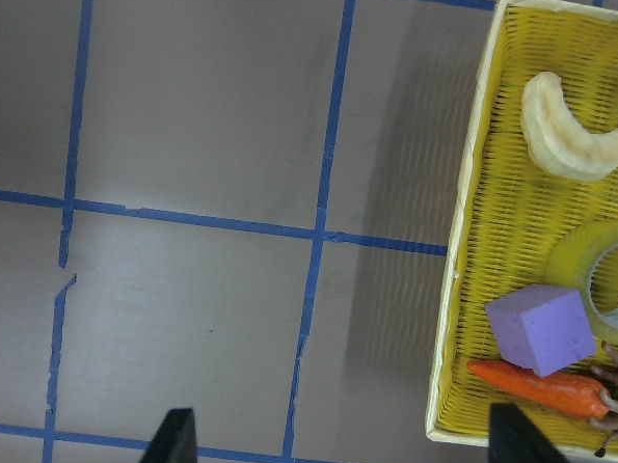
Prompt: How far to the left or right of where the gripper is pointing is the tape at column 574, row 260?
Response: Something like 23.0 centimeters to the right.

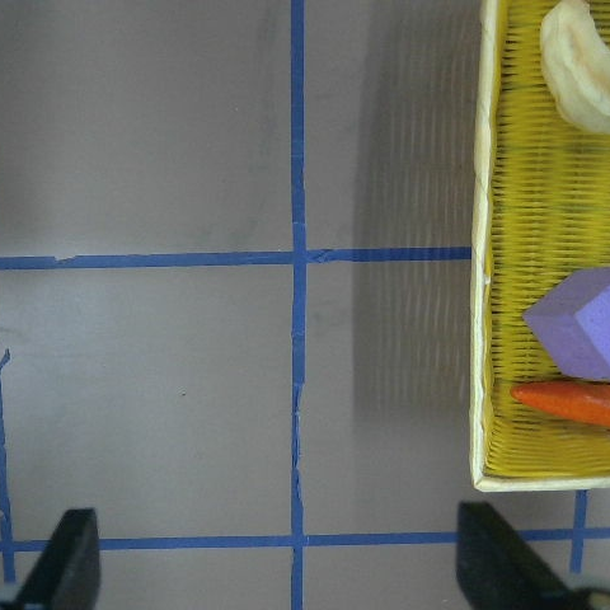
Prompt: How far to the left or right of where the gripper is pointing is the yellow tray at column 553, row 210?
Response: Something like 23.0 centimeters to the right.

